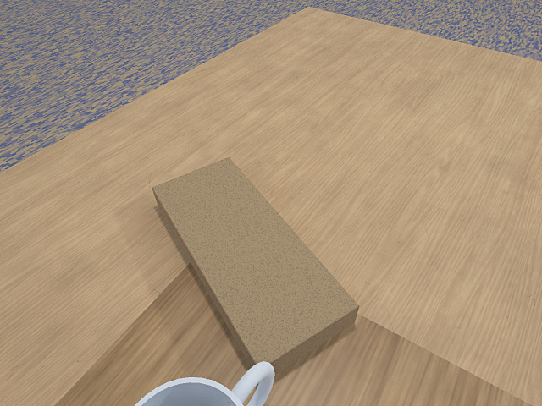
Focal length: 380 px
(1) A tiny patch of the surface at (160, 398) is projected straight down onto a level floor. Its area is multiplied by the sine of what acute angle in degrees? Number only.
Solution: 0
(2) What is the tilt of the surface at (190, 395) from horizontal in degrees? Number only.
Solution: 90
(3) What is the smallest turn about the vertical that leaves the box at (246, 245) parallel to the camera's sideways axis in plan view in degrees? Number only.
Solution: 58
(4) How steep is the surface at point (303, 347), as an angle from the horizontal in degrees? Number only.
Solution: 89
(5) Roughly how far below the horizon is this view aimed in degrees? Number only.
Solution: 46
